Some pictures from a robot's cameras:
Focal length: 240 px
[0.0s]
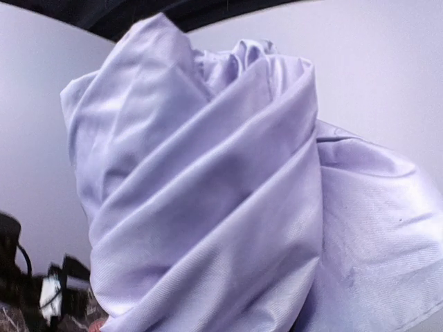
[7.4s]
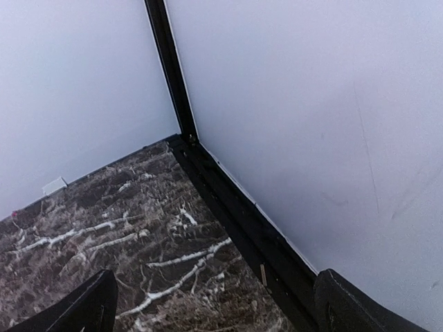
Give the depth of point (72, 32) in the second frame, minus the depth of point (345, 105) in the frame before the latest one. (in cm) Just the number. -14
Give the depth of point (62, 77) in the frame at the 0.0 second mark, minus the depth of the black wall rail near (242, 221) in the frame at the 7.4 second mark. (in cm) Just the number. 25
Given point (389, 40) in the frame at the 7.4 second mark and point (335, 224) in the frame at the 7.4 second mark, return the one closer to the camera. point (389, 40) in the frame at the 7.4 second mark
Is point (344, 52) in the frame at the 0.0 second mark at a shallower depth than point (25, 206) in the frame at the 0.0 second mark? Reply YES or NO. YES.
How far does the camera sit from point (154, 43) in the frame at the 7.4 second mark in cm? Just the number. 43
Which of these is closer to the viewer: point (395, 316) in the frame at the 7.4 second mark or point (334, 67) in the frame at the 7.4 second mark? point (395, 316) in the frame at the 7.4 second mark
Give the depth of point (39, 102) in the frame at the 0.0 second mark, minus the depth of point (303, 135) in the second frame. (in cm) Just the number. 34
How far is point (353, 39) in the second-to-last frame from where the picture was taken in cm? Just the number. 45
